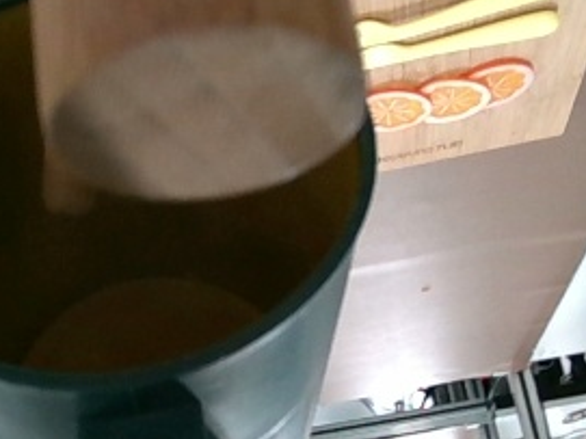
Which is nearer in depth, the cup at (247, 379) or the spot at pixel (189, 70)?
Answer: the spot at pixel (189, 70)
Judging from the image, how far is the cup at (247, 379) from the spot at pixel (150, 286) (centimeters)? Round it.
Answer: 9 centimeters
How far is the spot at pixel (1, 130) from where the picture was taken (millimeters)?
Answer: 156 millimeters
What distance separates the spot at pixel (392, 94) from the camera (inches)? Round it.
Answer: 23 inches
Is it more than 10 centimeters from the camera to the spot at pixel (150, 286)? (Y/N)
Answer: Y
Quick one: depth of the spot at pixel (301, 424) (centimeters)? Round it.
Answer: 14 centimeters
